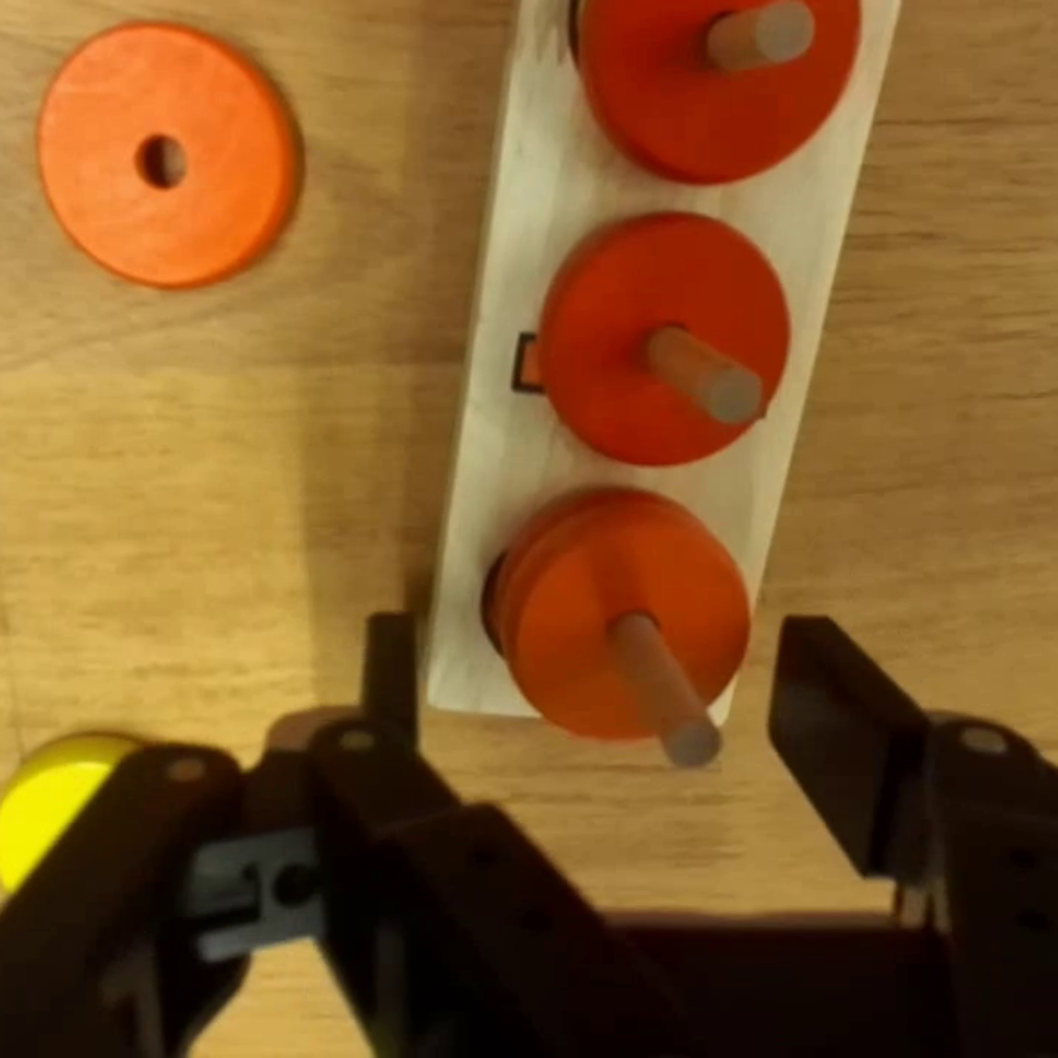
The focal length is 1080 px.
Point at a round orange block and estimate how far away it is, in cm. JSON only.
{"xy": [706, 122], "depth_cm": 14.7}
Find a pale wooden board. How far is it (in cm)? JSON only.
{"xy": [569, 185], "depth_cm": 16.1}
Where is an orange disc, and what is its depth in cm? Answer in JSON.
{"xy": [163, 122], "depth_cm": 15.7}
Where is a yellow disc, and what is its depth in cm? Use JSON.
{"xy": [59, 776], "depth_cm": 19.3}
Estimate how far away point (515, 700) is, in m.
0.190
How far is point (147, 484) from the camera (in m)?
0.186
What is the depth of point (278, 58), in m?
0.164
